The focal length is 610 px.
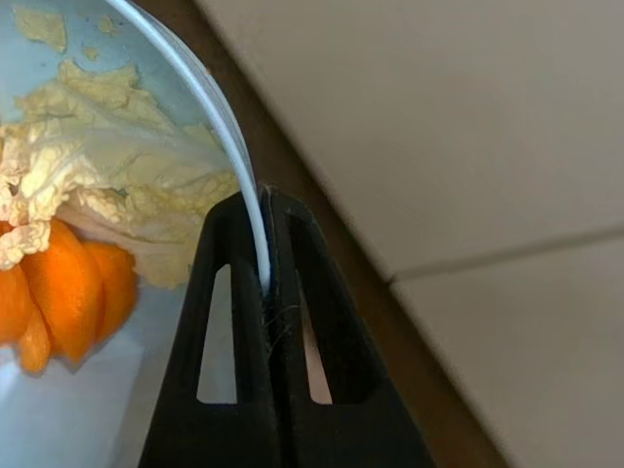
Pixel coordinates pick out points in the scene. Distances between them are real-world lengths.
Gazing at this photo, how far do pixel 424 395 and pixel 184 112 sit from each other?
1.765 feet

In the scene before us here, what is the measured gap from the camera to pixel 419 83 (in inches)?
14.01

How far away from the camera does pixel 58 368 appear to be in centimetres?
15.5

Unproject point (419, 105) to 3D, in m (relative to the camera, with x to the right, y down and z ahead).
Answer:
(0.060, -0.074, 0.366)

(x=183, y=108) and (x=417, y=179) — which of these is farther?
(x=417, y=179)

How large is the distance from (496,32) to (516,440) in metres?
0.32

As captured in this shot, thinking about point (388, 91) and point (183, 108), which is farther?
point (388, 91)

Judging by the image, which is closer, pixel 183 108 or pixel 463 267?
pixel 183 108

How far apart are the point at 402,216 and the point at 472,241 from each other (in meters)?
0.06

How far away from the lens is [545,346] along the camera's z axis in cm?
40.6

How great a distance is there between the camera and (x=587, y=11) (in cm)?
26.3

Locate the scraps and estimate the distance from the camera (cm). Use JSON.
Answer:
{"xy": [26, 216], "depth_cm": 13.2}

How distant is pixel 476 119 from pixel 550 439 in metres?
0.25

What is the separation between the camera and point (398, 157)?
1.331ft

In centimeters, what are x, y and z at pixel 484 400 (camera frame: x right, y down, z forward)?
(13.0, 12.9, 49.6)

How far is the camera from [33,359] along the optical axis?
0.15 m

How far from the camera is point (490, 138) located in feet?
1.12

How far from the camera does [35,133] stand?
133mm
